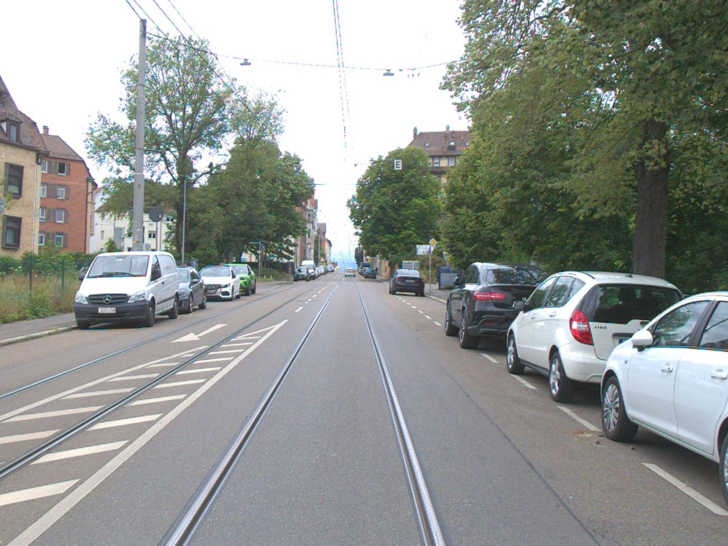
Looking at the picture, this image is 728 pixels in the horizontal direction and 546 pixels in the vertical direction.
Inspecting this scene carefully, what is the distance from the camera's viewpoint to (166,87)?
7144 cm

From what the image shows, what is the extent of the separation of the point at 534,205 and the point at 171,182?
146 feet

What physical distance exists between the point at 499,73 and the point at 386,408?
11.0 m

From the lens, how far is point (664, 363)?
7.12 m

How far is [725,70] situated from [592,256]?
16389 millimetres

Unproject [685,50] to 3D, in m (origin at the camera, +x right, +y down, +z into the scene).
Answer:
(4.87, -3.23, 12.73)

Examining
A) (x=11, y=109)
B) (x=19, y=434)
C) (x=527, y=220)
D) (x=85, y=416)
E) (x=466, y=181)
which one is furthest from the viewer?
(x=11, y=109)

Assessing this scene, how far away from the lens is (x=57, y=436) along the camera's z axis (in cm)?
715

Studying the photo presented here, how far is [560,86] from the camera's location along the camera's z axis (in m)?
18.6

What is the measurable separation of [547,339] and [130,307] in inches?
465

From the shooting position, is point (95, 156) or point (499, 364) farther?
point (95, 156)

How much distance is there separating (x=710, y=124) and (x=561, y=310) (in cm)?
348

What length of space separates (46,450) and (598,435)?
5102 millimetres

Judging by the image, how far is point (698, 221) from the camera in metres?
28.6

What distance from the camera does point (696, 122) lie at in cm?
1193

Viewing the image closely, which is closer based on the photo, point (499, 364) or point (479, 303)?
point (499, 364)

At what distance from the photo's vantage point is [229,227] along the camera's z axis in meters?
71.2

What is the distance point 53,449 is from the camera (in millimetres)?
6711

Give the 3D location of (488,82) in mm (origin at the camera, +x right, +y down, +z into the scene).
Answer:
(2681, -3911, 17860)

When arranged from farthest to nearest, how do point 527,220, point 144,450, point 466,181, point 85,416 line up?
point 466,181 > point 527,220 > point 85,416 > point 144,450

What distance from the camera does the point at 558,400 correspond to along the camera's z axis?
10412 millimetres

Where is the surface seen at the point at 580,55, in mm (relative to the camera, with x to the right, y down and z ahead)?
(3319, -3180, 12780)
